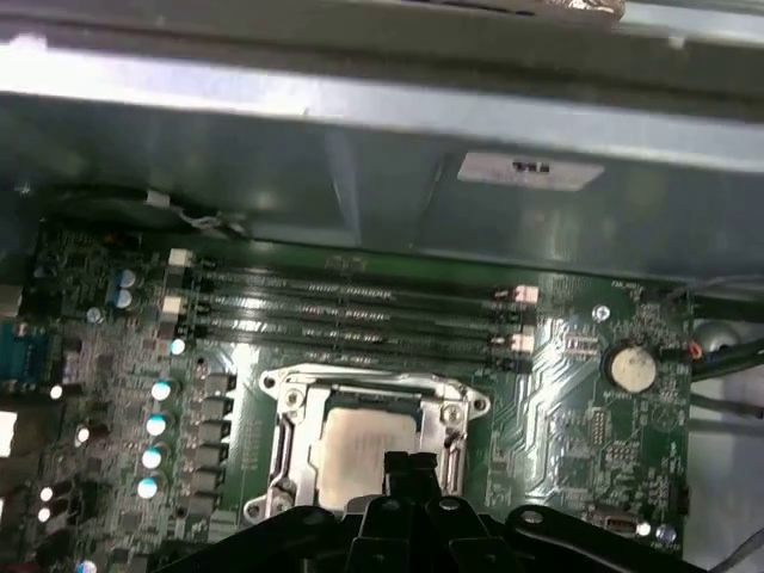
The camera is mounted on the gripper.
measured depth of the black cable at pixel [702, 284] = 20 cm
